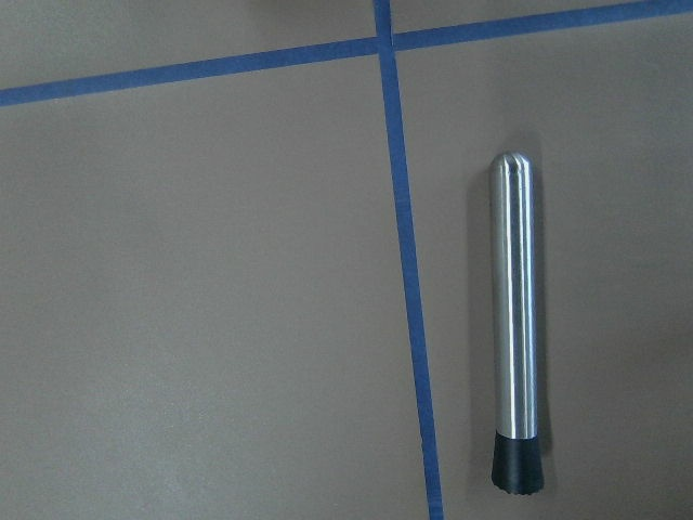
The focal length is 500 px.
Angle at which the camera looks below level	81 deg
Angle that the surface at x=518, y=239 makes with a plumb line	87 deg
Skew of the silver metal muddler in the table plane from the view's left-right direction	87 deg
